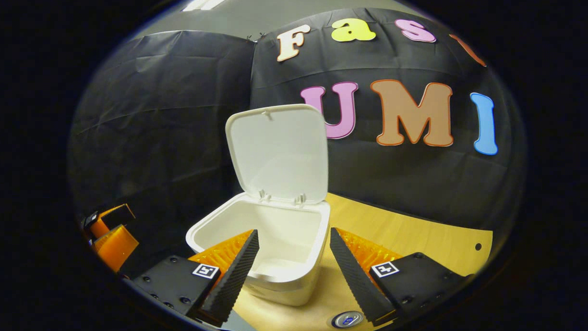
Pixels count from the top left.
Is the lid at (276,152) set back farther from the camera than the bin at (271,263)?

no

How far do you reckon the spot at pixel (259,214) is from the spot at pixel (405,175) (inches)?

Somewhere around 25.0 inches.

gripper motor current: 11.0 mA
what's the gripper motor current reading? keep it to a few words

11.0 mA

Roughly how far is the lid at (276,152) from the bin at (271,263) in the actual scene (inches)?

They're about 14.6 inches apart.

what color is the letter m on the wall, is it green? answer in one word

brown

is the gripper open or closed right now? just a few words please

it's open

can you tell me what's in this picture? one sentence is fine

a robot gripper with orange and black fingers is in front of a white bin with its lid up, with colorful letters stuck on a black backdrop behind it.

